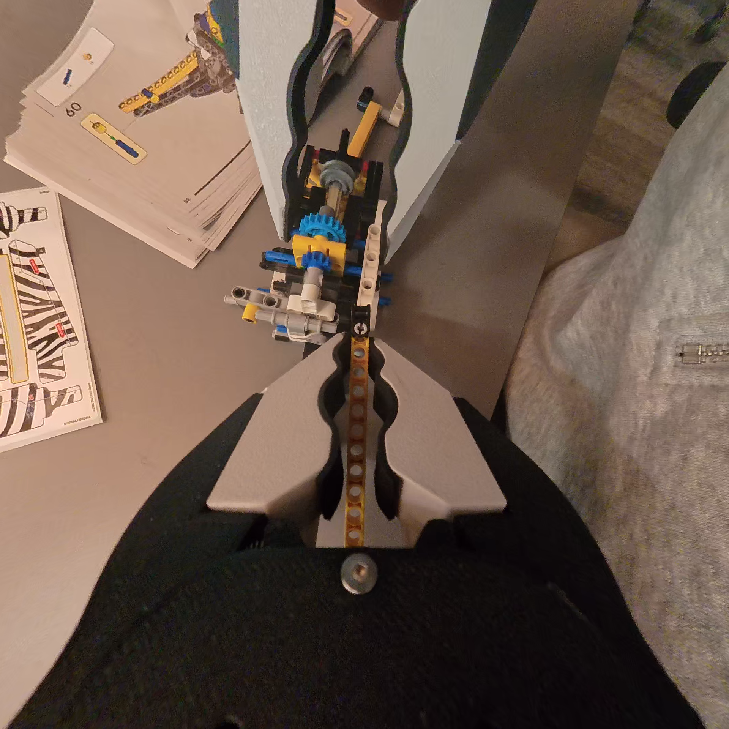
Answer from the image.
The surface at [88, 331] sits 0.171 m from the camera.
The distance from the camera to the lego assembly at [319, 252] is 0.136 m.
The range from the camera to the loose yellow beam at [365, 126] is 0.208 m.
Of the black connector at [360, 325] and the white beam at [370, 272], nearest the camera position is the black connector.
The open instruction booklet at [130, 130] sits 0.191 m from the camera.
The depth of the zebra-striped sticker sheet at [35, 315] is 0.169 m.
The segment joining the loose yellow beam at [365, 126] and the surface at [199, 516] has a length of 0.245 m.
